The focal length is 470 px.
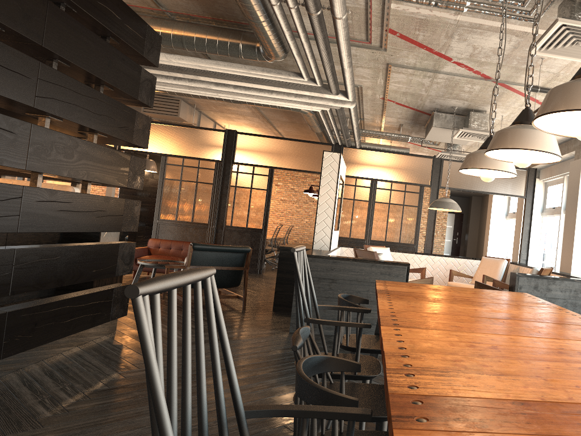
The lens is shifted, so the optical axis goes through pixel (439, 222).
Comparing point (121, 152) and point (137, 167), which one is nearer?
point (121, 152)

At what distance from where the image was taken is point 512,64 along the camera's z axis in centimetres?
515

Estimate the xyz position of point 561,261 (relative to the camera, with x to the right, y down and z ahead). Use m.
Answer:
(2.08, 0.67, 8.10)

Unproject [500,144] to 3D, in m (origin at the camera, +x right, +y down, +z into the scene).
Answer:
(0.27, -0.35, 2.09)

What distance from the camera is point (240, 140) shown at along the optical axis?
29.1ft

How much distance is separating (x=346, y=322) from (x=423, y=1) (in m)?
2.55

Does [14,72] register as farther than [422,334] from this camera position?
Yes

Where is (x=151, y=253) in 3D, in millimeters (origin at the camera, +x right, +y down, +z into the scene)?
(-4854, 516, 7930)

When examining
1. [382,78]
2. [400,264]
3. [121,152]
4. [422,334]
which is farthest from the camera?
[382,78]

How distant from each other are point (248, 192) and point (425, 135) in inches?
164

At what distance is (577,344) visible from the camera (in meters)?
1.81

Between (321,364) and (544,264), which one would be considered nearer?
(321,364)

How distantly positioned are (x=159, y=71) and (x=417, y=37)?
3.10 meters

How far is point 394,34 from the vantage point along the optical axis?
4699mm

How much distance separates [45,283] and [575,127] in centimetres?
358

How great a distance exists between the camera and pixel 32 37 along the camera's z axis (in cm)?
282

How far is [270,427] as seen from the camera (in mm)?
2614

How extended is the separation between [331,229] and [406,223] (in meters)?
4.28

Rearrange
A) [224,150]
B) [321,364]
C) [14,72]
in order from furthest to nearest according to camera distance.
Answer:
1. [224,150]
2. [14,72]
3. [321,364]

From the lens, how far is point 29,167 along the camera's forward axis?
2921mm

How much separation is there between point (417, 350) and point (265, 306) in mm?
5305

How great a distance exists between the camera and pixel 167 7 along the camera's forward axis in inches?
181

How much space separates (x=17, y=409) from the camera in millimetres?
2527
